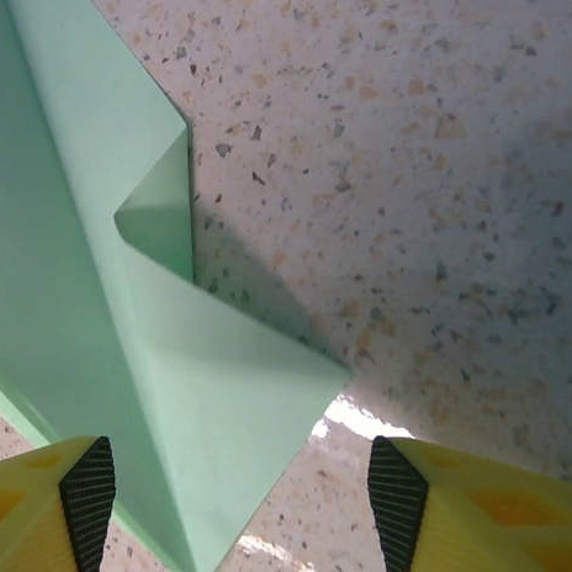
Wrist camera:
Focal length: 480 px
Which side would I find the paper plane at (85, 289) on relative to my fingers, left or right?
Left

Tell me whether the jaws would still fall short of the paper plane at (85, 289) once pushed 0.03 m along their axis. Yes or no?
Yes

